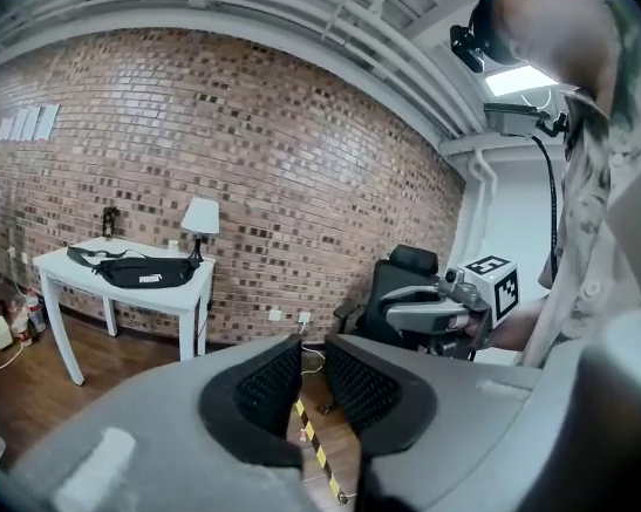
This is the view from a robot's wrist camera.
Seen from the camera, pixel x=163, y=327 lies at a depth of 38.2 in.
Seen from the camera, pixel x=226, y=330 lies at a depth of 46.8 in.
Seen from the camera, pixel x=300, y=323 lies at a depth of 56.8 in.
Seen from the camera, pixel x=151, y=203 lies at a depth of 31.2 in.
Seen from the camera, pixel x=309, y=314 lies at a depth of 57.3 in.
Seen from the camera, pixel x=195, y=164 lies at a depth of 33.6 in.
